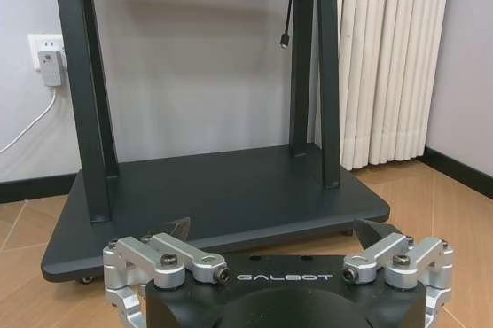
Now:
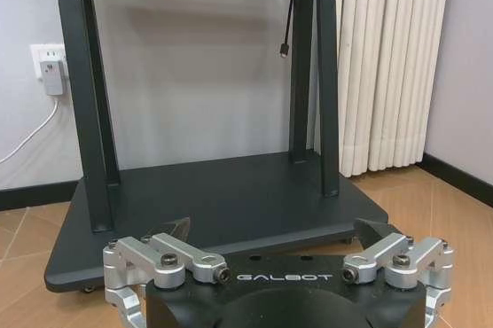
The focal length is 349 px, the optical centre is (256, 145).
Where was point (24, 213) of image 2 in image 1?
[22, 205]
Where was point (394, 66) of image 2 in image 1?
[395, 58]
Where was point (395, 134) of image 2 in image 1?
[397, 127]
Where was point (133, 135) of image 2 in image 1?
[132, 127]
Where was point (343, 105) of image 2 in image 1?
[344, 97]
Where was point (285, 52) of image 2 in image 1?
[286, 43]
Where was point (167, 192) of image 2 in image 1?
[166, 184]
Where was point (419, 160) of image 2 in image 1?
[421, 153]
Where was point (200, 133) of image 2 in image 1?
[200, 126]
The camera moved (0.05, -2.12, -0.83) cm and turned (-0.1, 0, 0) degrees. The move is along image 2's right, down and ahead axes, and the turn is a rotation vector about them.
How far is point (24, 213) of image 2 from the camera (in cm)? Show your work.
Match in image 1: (22, 205)
Lens distortion: small
With the camera's turn undone = (22, 205) rotated by (0.1, 0, 0) degrees = (22, 204)
Shift in y = 204 - 213 = -9 px, too small to triangulate
Estimated depth ~ 93.5 cm
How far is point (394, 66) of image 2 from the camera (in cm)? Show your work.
Match in image 1: (395, 58)
Lens distortion: small
With the camera's turn undone = (395, 58) rotated by (0.1, 0, 0) degrees = (395, 57)
Shift in y = 57 - 66 = -9 px, too small to triangulate
Estimated depth ~ 100.8 cm
